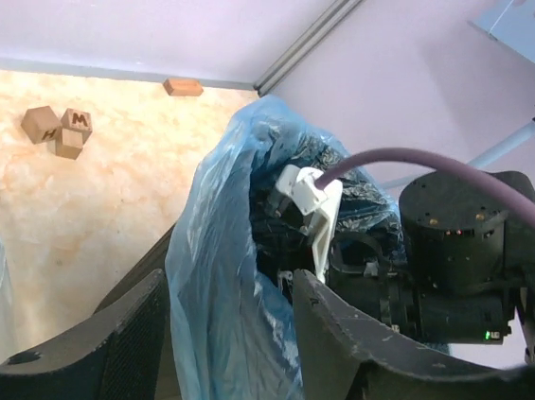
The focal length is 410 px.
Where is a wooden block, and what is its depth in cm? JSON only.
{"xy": [41, 123], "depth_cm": 47.5}
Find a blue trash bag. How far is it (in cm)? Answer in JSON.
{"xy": [233, 248], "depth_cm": 20.6}
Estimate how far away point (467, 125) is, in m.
0.704
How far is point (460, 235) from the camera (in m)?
0.214
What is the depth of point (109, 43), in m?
0.604
